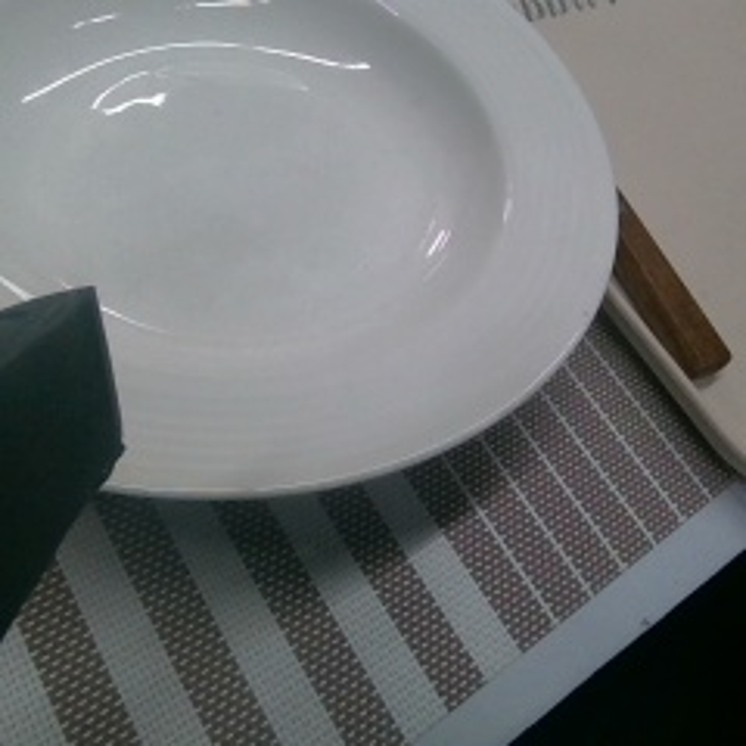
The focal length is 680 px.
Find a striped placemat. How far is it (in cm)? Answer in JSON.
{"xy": [374, 607], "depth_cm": 15.4}
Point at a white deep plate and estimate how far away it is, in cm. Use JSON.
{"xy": [203, 219], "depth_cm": 18.7}
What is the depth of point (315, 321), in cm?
17.9
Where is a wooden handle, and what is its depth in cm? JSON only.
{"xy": [666, 306], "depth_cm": 20.4}
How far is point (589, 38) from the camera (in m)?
0.28
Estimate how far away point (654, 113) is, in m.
0.27
